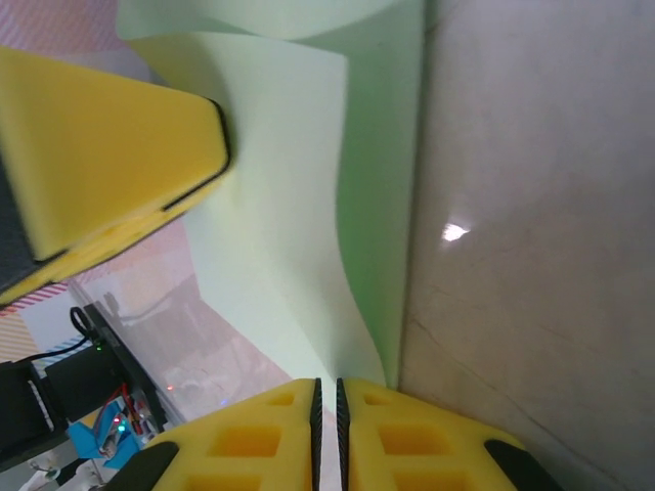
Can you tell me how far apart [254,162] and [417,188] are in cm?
4.4

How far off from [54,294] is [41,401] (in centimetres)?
35.0

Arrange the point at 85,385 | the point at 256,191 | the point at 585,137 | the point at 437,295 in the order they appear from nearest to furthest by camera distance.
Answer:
the point at 585,137 < the point at 437,295 < the point at 256,191 < the point at 85,385

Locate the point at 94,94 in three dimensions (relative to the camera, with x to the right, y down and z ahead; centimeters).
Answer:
(-3.9, -2.6, 6.8)

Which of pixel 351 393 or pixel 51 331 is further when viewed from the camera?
pixel 51 331

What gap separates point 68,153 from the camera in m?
0.066

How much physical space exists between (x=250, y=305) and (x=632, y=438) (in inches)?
3.84

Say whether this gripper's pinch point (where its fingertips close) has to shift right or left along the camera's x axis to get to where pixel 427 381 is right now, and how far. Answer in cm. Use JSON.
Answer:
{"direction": "right", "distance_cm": 1.8}

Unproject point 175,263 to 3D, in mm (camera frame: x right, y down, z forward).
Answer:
(-62, 7, 168)

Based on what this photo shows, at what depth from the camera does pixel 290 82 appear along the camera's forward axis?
0.240 feet

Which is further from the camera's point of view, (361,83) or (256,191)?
(256,191)

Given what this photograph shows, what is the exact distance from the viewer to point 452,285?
63mm

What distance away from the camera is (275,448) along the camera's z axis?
0.067m

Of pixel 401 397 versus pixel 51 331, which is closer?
pixel 401 397

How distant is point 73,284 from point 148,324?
0.399 m

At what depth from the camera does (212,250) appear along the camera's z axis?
13.2cm

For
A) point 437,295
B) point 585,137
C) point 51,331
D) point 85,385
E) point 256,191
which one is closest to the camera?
point 585,137

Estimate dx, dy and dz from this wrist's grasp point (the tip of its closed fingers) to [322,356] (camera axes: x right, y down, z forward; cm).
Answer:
(-0.1, -0.7, 0.9)

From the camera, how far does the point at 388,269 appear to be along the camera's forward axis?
0.239 feet

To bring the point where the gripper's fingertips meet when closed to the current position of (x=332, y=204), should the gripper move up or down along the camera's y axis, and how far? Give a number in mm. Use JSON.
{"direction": "up", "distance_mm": 43}

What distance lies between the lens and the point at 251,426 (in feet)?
0.227

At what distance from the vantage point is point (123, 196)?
7.2 cm

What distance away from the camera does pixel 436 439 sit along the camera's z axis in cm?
6.8

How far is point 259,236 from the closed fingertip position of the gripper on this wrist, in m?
0.043

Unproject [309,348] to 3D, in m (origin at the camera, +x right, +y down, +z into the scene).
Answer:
(-0.003, 0.027, 0.106)
